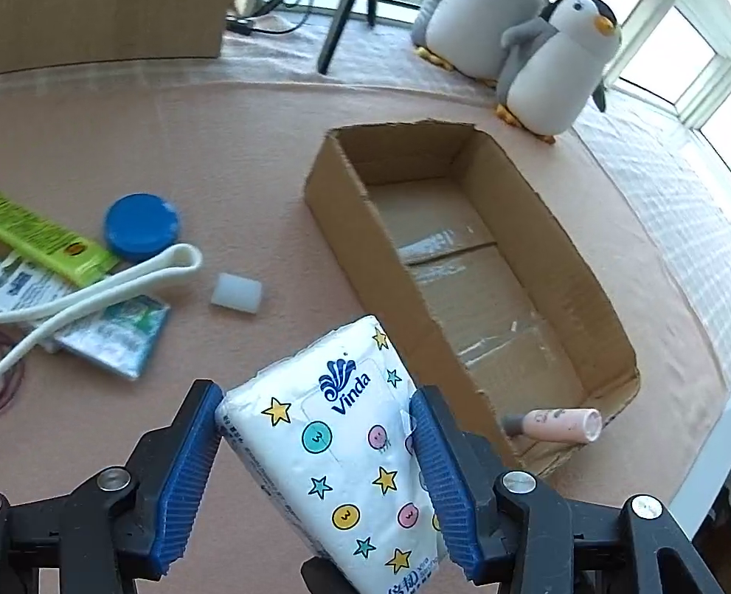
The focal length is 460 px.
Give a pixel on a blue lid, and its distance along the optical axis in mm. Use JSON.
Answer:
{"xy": [141, 227], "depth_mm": 256}

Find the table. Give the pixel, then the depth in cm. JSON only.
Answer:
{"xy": [167, 124], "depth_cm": 32.3}

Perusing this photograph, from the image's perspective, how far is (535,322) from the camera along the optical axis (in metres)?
0.365

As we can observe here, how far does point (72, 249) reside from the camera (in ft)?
0.747

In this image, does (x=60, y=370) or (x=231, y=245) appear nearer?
(x=60, y=370)

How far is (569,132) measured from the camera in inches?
24.82

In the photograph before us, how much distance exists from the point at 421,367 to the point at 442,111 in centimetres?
34.5

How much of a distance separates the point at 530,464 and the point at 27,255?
1.075 feet

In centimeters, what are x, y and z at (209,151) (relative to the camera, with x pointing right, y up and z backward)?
(-12.0, 11.3, -32.6)

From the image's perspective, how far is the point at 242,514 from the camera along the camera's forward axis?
8.35 inches

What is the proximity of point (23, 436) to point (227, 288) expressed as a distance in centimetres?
14.9

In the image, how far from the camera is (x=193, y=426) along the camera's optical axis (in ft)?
0.302

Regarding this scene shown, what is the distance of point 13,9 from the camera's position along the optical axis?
24.2 cm

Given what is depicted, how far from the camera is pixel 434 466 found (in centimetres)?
9.8

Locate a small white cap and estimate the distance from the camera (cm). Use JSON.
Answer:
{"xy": [237, 295], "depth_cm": 26.4}

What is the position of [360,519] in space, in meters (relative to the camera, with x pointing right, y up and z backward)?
(0.000, -0.053, -0.099)

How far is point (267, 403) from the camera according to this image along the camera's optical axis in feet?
0.318

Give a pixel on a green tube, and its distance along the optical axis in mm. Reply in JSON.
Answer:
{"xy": [20, 223], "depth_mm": 216}

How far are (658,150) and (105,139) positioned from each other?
1.083 meters

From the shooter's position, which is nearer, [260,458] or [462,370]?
[260,458]

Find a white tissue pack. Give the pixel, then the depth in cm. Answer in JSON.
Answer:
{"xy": [348, 452], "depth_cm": 10.3}

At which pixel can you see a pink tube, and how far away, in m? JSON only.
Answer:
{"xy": [558, 423], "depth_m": 0.251}

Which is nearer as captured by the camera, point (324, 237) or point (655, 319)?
point (324, 237)
